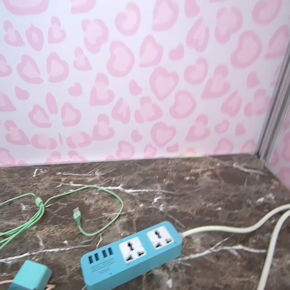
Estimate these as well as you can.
find the forward offset of the blue power strip @ (130, 257) from the fingertips along the gripper's axis
Give it in mm. Digits only.
145
